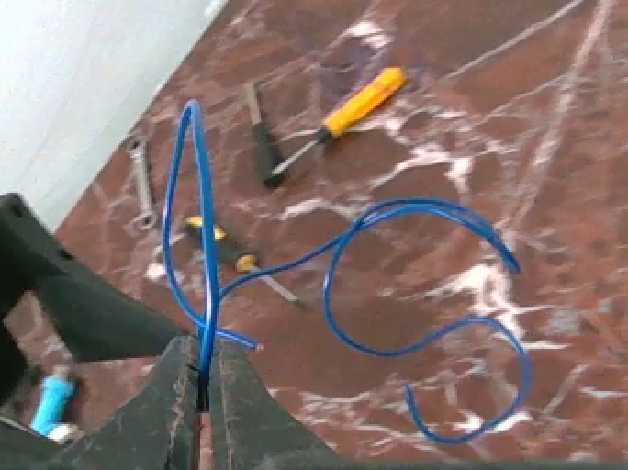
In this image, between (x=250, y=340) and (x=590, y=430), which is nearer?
(x=590, y=430)

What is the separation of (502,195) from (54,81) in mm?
513

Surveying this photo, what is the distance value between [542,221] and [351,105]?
197 mm

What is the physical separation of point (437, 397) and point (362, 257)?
127 millimetres

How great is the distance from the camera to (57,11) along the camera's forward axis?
75.8 cm

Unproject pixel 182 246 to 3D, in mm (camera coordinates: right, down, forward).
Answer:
(-122, 11, 657)

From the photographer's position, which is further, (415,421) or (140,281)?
(140,281)

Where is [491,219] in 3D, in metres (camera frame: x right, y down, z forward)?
(0.118, -0.010, 0.509)

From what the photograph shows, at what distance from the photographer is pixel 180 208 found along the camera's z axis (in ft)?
2.260

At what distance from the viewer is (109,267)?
2.293 ft

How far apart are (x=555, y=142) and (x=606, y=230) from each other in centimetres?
8.0

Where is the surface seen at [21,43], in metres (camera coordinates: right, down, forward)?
(-0.313, -0.206, 0.741)

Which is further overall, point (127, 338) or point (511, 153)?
point (511, 153)

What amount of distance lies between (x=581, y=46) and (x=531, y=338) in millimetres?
226

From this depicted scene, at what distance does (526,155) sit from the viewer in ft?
1.712

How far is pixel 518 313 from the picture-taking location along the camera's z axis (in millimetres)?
464

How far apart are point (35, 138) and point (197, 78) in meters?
0.196

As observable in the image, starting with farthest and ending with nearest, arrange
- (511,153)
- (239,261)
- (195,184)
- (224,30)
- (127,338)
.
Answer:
(224,30) > (195,184) > (239,261) > (511,153) > (127,338)

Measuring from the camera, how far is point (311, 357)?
52.2cm

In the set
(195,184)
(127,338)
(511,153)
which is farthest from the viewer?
(195,184)

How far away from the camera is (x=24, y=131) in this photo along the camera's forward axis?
774 mm

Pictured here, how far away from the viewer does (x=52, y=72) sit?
0.774 m

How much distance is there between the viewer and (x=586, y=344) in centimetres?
43.3
